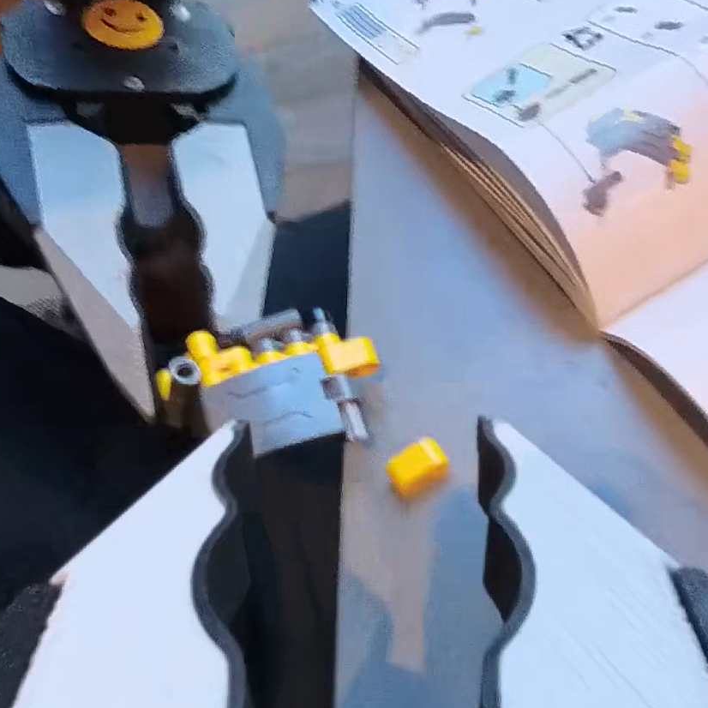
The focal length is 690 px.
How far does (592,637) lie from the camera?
78 mm

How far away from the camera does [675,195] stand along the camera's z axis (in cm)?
18.2

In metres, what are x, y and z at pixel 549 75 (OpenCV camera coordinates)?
(0.053, -0.071, 0.208)

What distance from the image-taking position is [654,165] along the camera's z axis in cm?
18.2

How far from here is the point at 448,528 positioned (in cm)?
17.1

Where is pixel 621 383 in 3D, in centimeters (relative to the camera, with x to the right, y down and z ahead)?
(6.9, 1.1, 18.0)

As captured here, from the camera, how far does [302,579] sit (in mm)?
189

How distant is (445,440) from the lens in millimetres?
185

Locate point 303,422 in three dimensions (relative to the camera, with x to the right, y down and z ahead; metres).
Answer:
(-0.013, 0.020, 0.176)

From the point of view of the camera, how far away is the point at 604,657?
0.245 ft

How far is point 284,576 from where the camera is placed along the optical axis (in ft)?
0.631

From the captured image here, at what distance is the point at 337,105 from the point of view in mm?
1305
